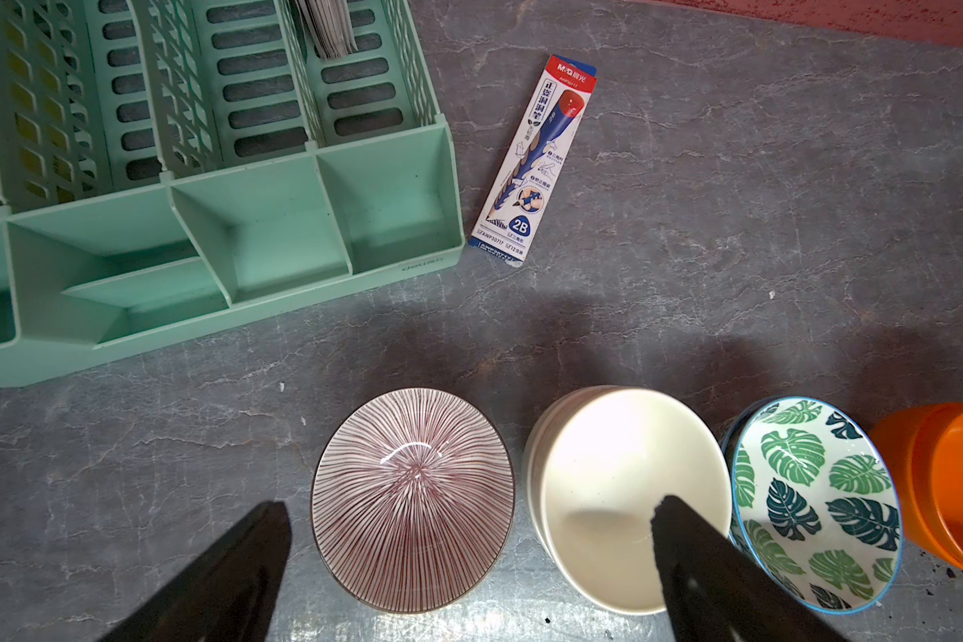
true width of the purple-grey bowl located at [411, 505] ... 114 mm
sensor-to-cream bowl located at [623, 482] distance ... 264 mm
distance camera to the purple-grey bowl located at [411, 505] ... 252 mm
